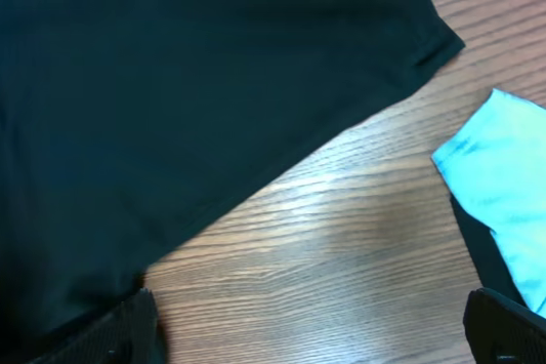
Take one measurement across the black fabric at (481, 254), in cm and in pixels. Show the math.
Actual size ≈ 2.1 cm
Edge pixels: (471, 259), (496, 247)
Size in the image = √((496 − 471)² + (259 − 247)²) = 28 px
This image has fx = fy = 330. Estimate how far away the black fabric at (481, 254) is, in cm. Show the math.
Distance from the camera = focal length × actual size / size in the image = 330 × 2.1 / 28 = 24.8 cm
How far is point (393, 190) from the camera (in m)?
0.27
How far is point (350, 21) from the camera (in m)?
0.27
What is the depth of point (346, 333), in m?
0.29
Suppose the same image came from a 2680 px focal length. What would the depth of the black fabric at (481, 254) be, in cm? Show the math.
Distance from the camera = focal length × actual size / size in the image = 2680 × 2.1 / 28 = 201.0 cm
